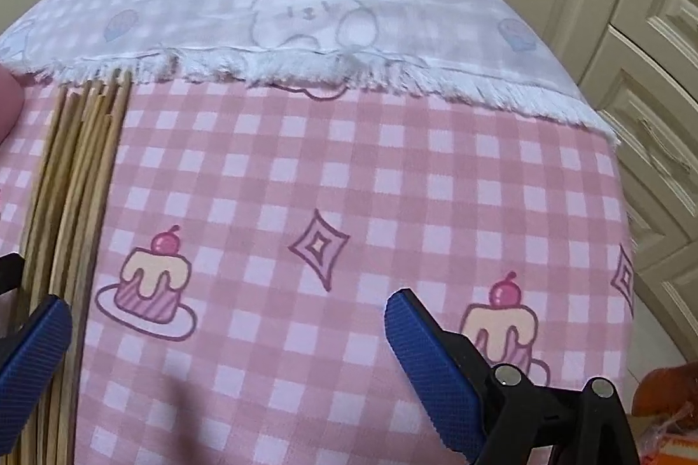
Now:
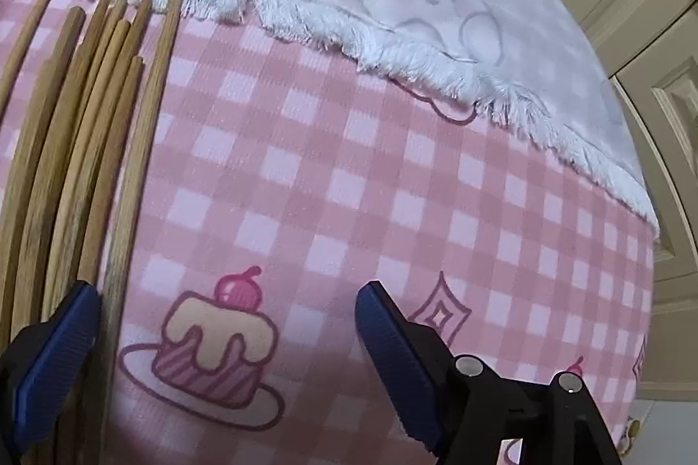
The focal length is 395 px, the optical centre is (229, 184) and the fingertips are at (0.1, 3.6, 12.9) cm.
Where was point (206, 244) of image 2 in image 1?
[147, 217]
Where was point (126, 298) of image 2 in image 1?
[98, 258]
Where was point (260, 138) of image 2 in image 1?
[180, 146]
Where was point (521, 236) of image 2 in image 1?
[401, 170]
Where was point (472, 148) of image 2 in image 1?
[343, 114]
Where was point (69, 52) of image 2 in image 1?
[69, 121]
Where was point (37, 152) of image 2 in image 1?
[51, 182]
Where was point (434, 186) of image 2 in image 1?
[306, 148]
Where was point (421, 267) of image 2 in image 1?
[297, 208]
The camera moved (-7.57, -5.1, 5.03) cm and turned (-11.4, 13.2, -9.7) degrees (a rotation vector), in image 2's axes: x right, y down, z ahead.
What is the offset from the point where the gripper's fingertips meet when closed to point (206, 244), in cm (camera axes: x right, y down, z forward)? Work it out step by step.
In image 1: (147, 217)
Lens distortion: small
With the camera's turn undone = (147, 217) rotated by (11.4, -13.2, 9.7) degrees = (47, 114)
Shift in x = 47 − 206 = -159 px
Pixels from centre = 47 − 229 = -182 px
Depth = (focal length × move right − pixels from centre × move ahead) / shift = (395 × (-7.57) − (-182) × 5.03) / (-159) = (-2990.15 − (-915.46)) / (-159) = -2074.69 / (-159) = 13.0 cm
Right of the camera = (x − centre x) × depth / focal length = (206 − 229) × 13.0 / 395 = -0.8 cm
Down from the camera = (y − centre y) × depth / focal length = (244 − 184) × 13.0 / 395 = 2.0 cm
Offset = (right, down, depth) − fingertips = (-0.8, 2.0, 13.0) − (0.1, 3.6, 12.9) = (-0.9, -1.6, 0.1) cm
Between the fingers? maybe
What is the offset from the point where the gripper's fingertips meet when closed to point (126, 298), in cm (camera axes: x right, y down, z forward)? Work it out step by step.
In image 1: (98, 258)
Lens distortion: small
With the camera's turn undone = (98, 258) rotated by (11.4, -13.2, 9.7) degrees = (-16, 149)
Shift in y = 149 − 298 = -149 px
Pixels from centre = 149 − 184 = -35 px
Depth = (focal length × move down − pixels from centre × move ahead) / shift = (395 × (-5.1) − (-35) × 5.03) / (-149) = (-2014.5 − (-176.05)) / (-149) = -1838.45 / (-149) = 12.3 cm
Right of the camera ≈ -3.4 cm
Down from the camera ≈ 3.7 cm
Offset = (right, down, depth) − fingertips = (-3.4, 3.7, 12.3) − (0.1, 3.6, 12.9) = (-3.5, 0.1, -0.6) cm
Between the fingers? maybe
